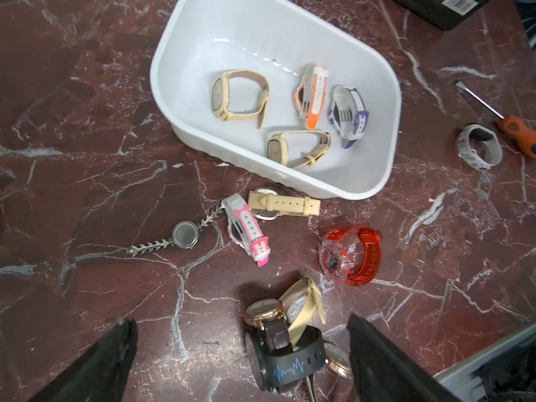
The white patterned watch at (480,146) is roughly 2.9 in across.
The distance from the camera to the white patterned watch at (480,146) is 14.2 in.
